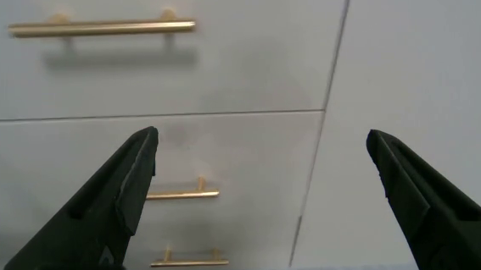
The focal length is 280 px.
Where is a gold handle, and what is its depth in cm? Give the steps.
Pixel: (101, 29)
Endpoints: (8, 27), (194, 20)
Size in pixels = sqrt((194 - 8)^2 + (27 - 20)^2) = 186 px
Real size: about 14.2 cm
Distance from the camera = focal length * real size / size in pixels = 280 * 14.2 / 186 = 21.4 cm
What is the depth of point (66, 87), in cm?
27.7
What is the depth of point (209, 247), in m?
0.558
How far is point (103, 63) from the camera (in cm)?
26.3
